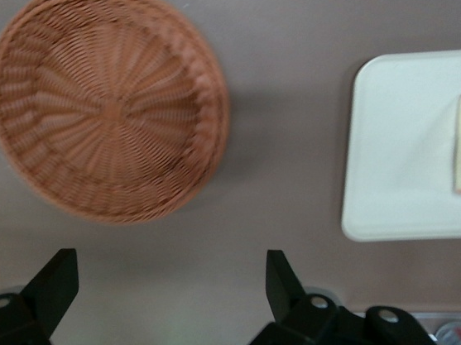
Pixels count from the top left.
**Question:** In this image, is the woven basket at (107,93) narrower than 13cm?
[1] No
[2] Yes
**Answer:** 1

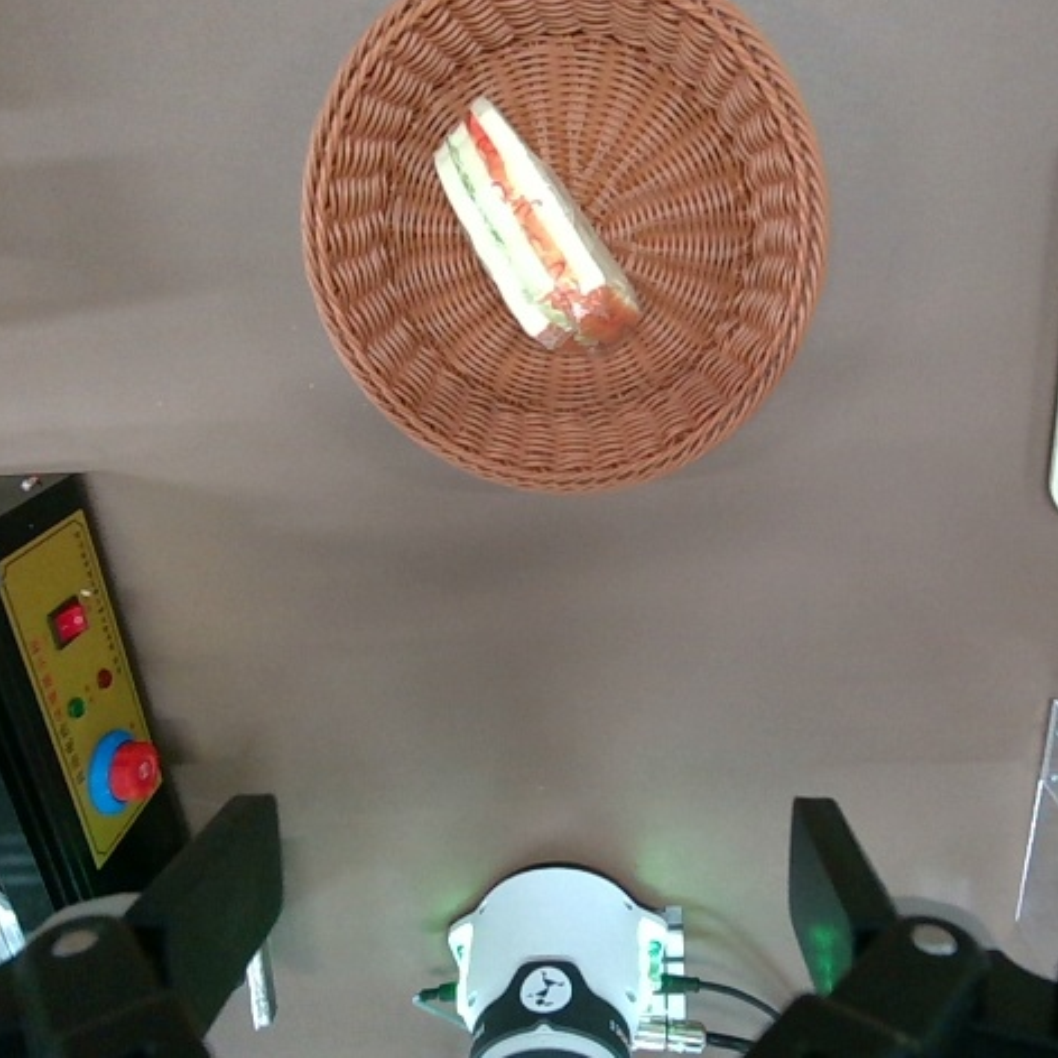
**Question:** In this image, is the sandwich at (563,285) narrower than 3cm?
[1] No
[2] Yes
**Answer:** 1

